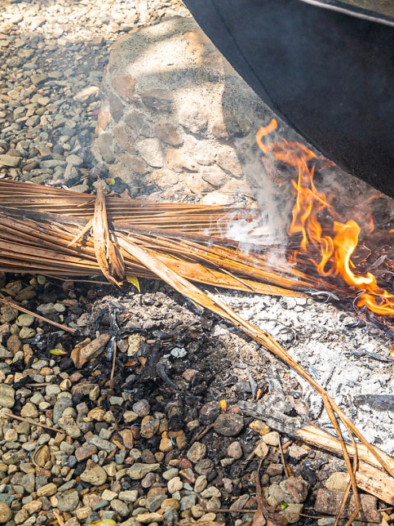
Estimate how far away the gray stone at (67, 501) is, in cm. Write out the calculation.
Endpoints: (54, 497), (79, 497)
Actual span ≈ 7.7 cm
Span in pixels = 79 − 54 = 25 px
Focal length ≈ 640 px
Distance = focal length × actual span / span in pixels = 640 × 7.7 / 25 = 197.1 cm
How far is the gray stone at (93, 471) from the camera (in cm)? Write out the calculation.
Endpoints: (84, 470), (106, 481)
Actual span ≈ 8.0 cm
Span in pixels = √((106 − 84)² + (481 − 470)²) = 25 px
Distance = focal length × actual span / span in pixels = 640 × 8.0 / 25 = 204.8 cm
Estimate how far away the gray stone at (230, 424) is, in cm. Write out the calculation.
Endpoints: (212, 424), (244, 424)
Actual span ≈ 10.8 cm
Span in pixels = 244 − 212 = 32 px
Distance = focal length × actual span / span in pixels = 640 × 10.8 / 32 = 216.0 cm
